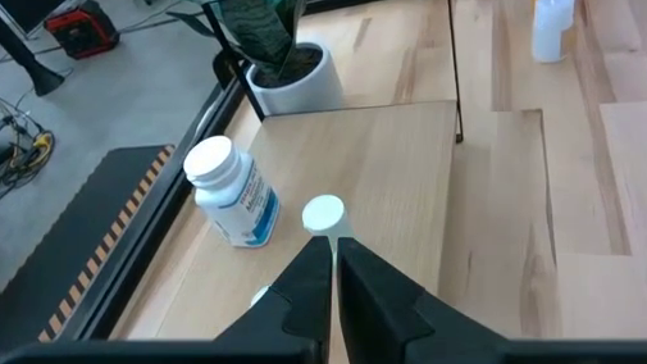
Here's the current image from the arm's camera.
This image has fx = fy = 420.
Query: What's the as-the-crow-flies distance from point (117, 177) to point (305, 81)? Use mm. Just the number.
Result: 2037
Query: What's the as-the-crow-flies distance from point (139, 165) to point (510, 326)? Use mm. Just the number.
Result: 2174
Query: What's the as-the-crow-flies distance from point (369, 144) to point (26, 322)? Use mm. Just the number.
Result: 1900
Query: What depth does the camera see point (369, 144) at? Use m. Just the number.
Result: 0.372
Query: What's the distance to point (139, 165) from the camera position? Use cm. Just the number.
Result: 214.5
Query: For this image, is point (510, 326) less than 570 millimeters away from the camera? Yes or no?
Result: yes
